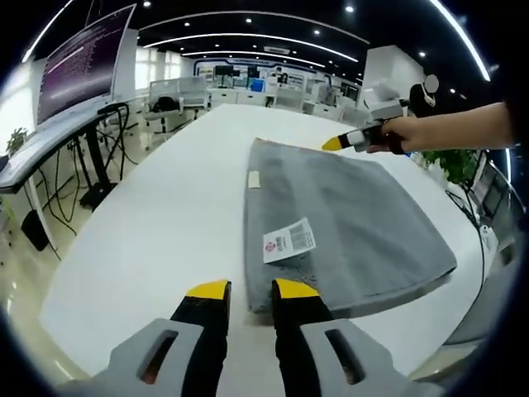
Q: Determine the vector, in centimetres, from the camera's origin to the white barcode label, with components along x right, y down, z forward.
A: 2.6, 3.4, 14.8
